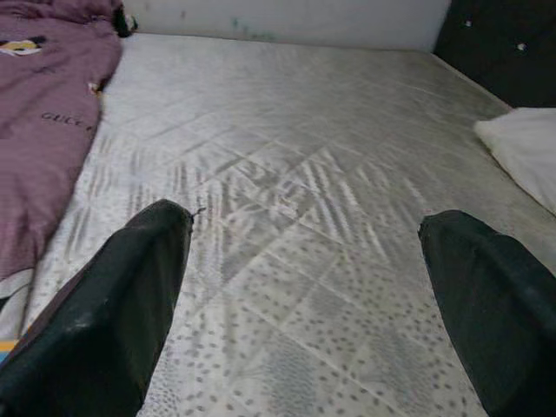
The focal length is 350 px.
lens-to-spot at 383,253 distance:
598 mm.
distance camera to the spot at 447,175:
811 mm.
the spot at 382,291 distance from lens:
535 mm.
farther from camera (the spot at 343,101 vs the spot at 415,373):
The spot at 343,101.
